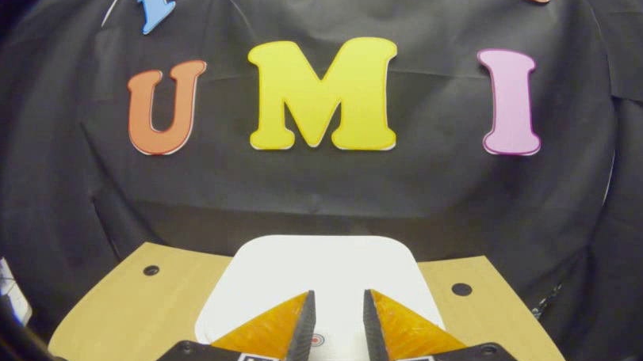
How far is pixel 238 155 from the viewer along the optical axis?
598mm

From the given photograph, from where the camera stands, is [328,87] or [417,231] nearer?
[328,87]

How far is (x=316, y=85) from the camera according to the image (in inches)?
21.07

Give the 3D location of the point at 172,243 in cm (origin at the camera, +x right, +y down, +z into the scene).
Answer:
(-49.4, 22.9, 69.8)

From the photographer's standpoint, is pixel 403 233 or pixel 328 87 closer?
pixel 328 87

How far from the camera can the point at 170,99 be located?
57.9cm

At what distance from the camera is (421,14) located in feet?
1.495

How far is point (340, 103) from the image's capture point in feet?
1.769

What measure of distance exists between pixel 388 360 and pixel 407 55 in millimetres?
609

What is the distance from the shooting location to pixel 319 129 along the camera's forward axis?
55.7 centimetres

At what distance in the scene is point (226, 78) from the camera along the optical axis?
55.9 centimetres

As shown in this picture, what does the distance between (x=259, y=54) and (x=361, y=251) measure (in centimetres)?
55.1

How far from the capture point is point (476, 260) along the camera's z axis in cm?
61.2

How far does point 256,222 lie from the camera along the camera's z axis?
0.631 metres

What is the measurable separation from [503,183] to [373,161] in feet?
1.137

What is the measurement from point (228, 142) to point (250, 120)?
0.084 m

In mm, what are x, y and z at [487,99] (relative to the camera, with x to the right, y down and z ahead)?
(379, -218, 464)

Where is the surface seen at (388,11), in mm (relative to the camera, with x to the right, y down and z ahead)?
(152, -477, 471)

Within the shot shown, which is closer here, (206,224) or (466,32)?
(466,32)

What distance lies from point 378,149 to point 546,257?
67.7 centimetres

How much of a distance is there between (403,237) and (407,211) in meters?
0.085
